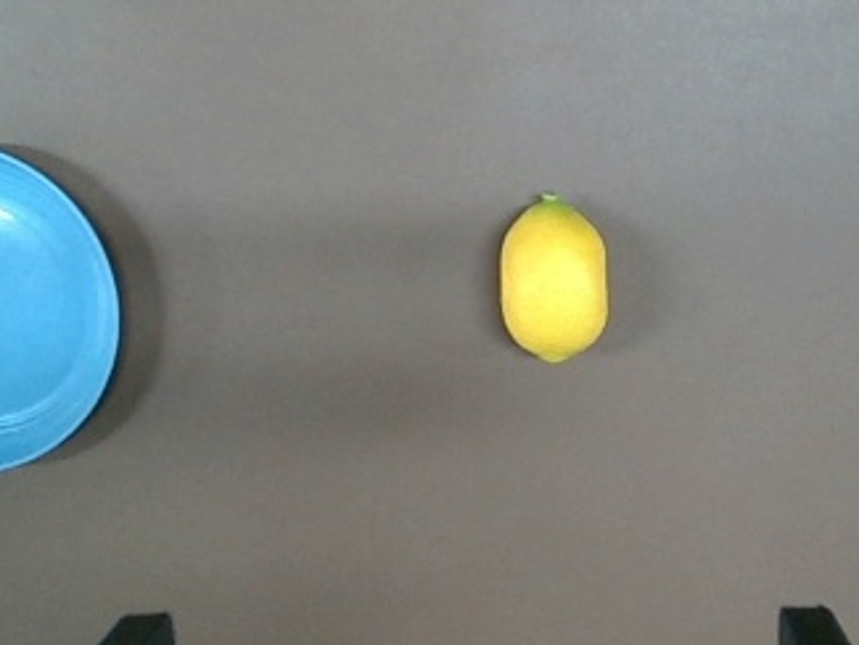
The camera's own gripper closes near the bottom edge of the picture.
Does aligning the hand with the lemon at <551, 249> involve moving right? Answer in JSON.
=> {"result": true}
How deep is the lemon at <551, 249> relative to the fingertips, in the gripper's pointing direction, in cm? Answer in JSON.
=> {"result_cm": 38.0}
